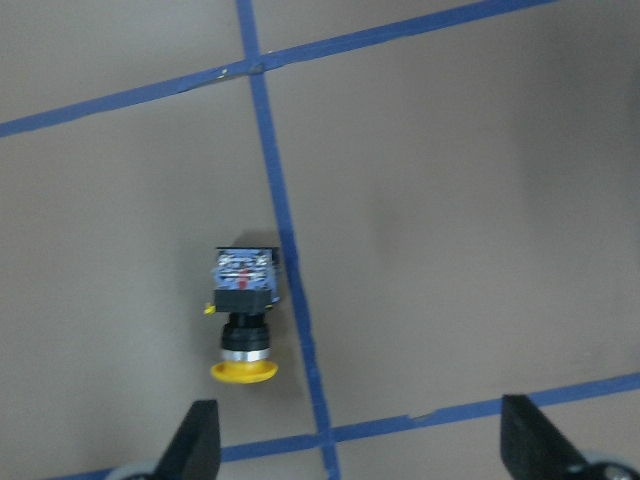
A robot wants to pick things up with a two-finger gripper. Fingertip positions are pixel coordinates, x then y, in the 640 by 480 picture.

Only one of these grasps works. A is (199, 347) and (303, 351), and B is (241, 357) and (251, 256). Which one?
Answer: A

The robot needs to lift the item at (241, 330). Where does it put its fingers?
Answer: [[196, 306], [297, 308]]

